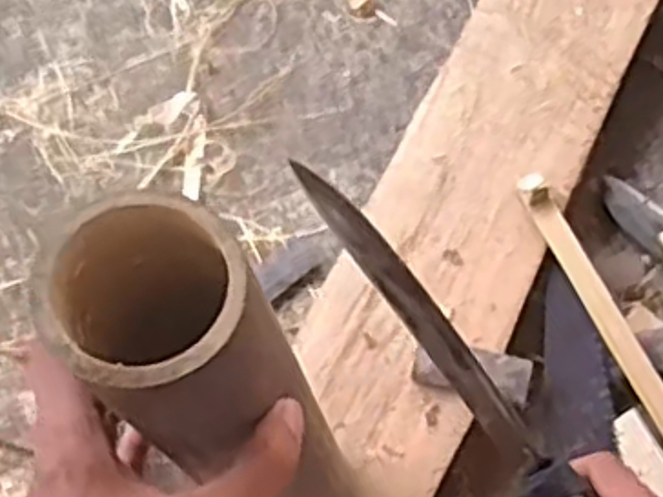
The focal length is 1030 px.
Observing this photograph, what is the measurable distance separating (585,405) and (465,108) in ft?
0.742

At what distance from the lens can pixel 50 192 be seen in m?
0.817

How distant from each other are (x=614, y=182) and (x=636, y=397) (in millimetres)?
173

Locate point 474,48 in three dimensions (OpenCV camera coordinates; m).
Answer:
(0.106, -0.148, 0.755)

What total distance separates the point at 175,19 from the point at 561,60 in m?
0.327

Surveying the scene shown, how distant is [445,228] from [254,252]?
147 mm

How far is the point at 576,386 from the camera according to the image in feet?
2.186

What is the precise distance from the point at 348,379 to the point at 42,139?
344 mm

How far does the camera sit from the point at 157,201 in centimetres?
33.1

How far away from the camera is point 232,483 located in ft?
1.164

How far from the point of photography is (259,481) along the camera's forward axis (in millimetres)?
357

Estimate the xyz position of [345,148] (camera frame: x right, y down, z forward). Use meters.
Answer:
(0.011, -0.078, 0.800)

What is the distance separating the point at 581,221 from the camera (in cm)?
73.6

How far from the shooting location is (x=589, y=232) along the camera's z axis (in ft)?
2.401

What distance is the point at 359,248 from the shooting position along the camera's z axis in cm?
49.6

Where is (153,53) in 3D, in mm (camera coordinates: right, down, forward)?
(-145, -160, 854)

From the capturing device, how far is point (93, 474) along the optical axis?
355 millimetres

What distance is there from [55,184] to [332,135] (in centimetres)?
21.9
